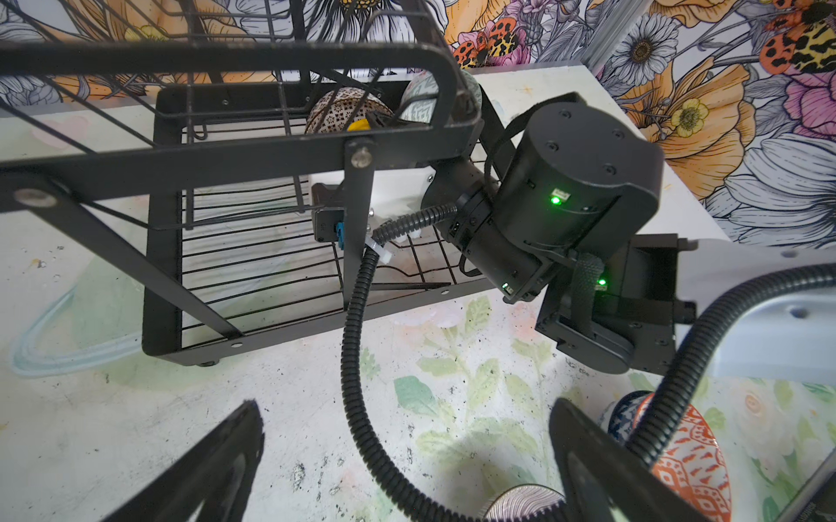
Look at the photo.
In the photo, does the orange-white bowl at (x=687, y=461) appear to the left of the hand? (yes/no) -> No
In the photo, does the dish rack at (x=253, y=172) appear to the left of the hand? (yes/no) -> Yes
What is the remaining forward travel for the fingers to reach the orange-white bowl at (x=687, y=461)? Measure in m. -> 0.109 m
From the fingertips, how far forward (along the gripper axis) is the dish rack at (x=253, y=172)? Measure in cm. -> 3.8 cm
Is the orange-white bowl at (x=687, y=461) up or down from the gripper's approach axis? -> Down
